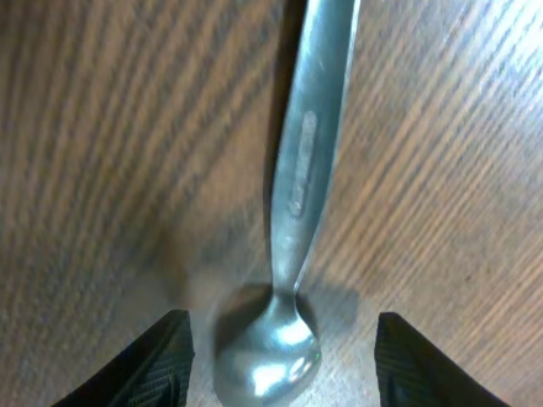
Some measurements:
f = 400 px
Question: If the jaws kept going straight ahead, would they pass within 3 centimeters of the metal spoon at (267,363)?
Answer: yes

